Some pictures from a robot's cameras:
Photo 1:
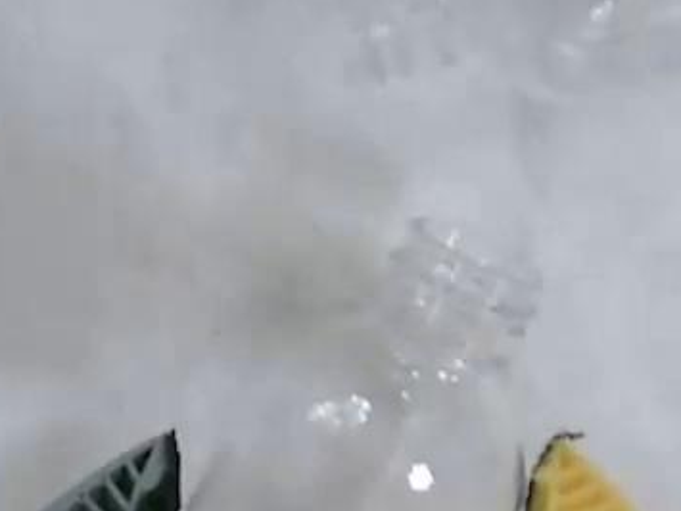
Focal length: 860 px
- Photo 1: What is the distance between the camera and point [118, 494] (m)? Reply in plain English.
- About 0.108 metres.
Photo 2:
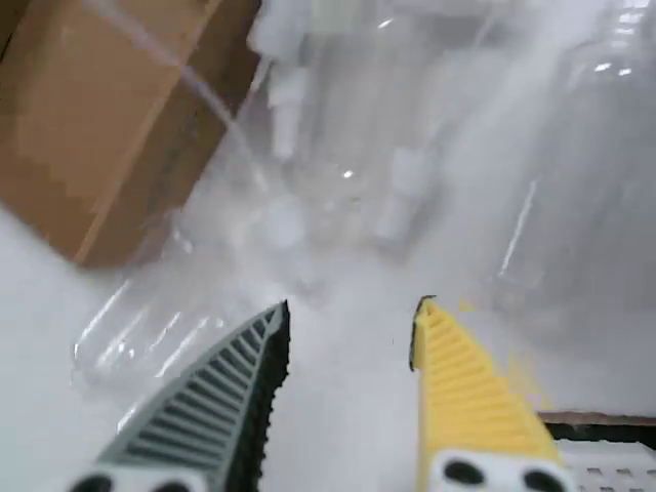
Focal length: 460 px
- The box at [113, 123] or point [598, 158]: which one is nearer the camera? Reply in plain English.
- It looks like point [598, 158] is nearer.
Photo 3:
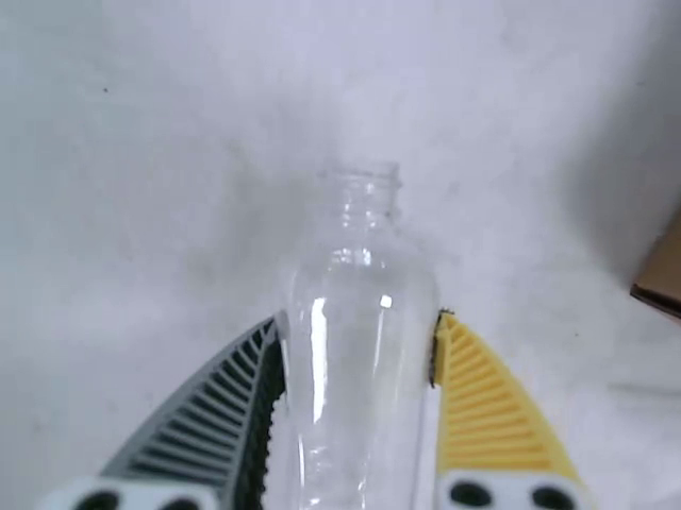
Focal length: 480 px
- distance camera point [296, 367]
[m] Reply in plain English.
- I'd estimate 0.137 metres.
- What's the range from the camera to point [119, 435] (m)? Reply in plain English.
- It's 0.147 metres away.
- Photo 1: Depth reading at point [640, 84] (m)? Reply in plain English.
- It's about 0.129 metres away.
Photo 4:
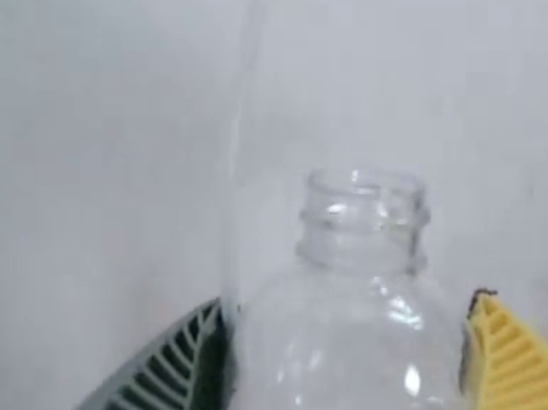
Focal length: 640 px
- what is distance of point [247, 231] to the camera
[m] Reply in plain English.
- Looks like 0.229 metres.
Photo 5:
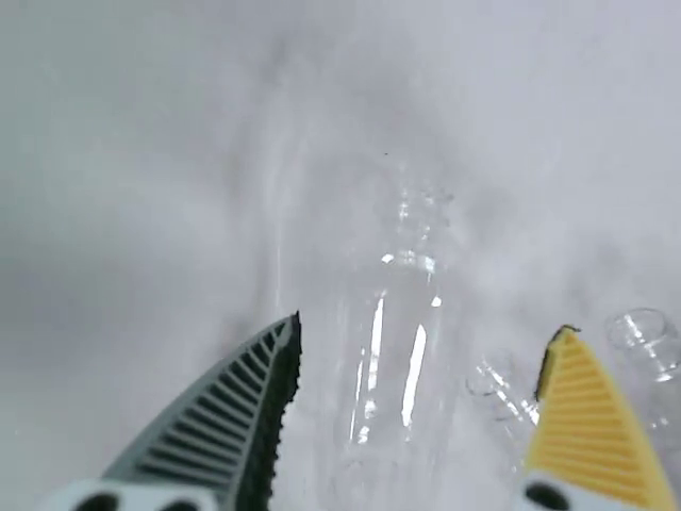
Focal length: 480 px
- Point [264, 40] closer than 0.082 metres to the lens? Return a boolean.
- False
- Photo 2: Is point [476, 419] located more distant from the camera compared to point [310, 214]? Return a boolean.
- False
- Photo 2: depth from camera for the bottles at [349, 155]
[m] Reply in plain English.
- It's 0.248 metres away.
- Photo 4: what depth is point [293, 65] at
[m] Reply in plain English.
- 0.243 metres, roughly.
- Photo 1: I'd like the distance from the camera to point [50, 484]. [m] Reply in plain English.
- About 0.142 metres.
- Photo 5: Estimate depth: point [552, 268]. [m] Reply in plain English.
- Maybe 0.157 metres.
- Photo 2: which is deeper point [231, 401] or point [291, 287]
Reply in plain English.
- Looks like point [291, 287].
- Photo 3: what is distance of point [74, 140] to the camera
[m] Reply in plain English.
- I'd say 0.136 metres.
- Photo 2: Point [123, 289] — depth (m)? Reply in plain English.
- Its depth is about 0.280 metres.
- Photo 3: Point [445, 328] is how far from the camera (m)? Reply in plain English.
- Roughly 0.123 metres from the viewpoint.
